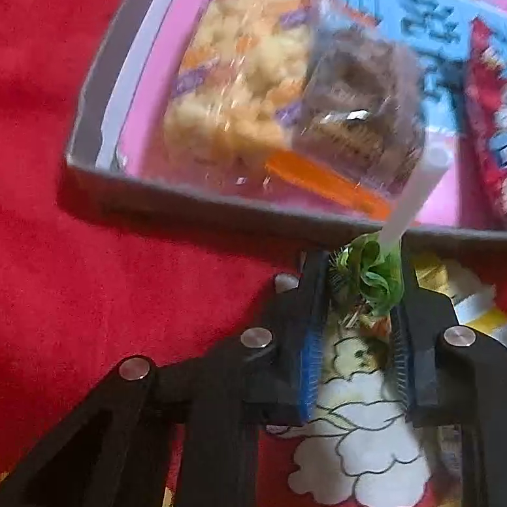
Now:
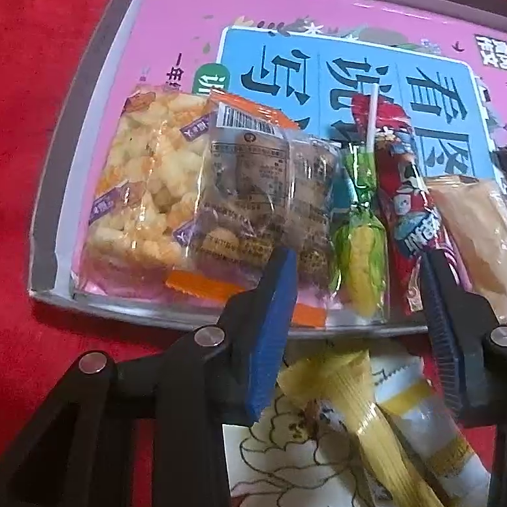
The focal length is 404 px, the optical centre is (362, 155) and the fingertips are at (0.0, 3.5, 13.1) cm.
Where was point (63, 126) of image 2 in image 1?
[126, 12]
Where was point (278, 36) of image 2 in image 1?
out of view
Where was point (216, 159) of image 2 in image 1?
[321, 45]
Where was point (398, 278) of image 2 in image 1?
[487, 185]
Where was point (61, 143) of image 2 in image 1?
[121, 27]
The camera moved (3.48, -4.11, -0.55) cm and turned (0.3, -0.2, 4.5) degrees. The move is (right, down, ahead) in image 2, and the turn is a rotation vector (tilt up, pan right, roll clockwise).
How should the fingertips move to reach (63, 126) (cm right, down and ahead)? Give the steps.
Same point in image 1: (126, 12)
Lens distortion: too large to triangulate
Depth by eye ≈ 14.0 cm
Right of the camera ≈ -13.0 cm
Down from the camera ≈ -1.3 cm
Offset = (right, down, depth) - fingertips = (-13.0, -1.3, 14.0) - (0.0, 3.5, 13.1) = (-13.0, -4.8, 0.9) cm
Between the fingers? no
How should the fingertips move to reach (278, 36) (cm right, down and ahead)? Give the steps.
Same point in image 1: out of view, so can't triangulate
Depth by eye ≈ 23.2 cm
Right of the camera ≈ -5.1 cm
Down from the camera ≈ -7.2 cm
Offset = (right, down, depth) - fingertips = (-5.1, -7.2, 23.2) - (0.0, 3.5, 13.1) = (-5.1, -10.7, 10.1) cm
Between the fingers? no
